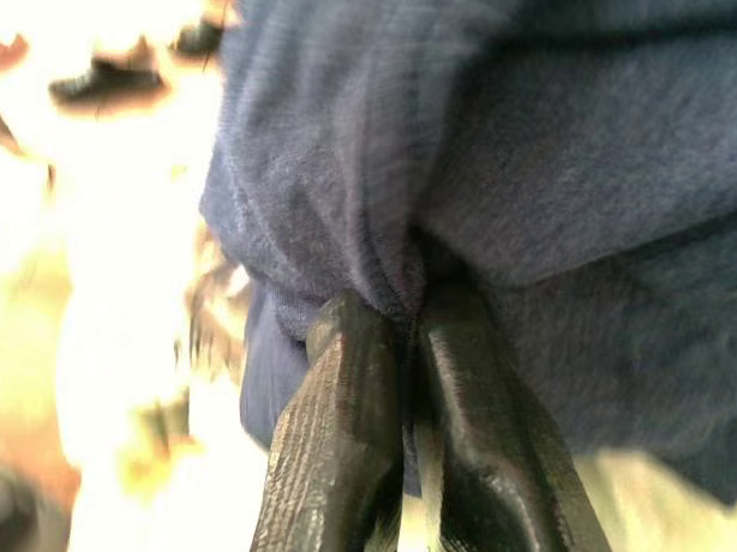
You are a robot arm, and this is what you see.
Prompt: Tell me the distance from the camera to the surface at 301,303. Give it in millimetres.
Response: 105 mm

Prompt: Tell me the distance from the camera to the surface at 345,309. Give it in millimetres.
Response: 78 mm

Prompt: Tell me the distance from the camera to the surface at 661,281. Give it in millimetres.
Response: 74 mm

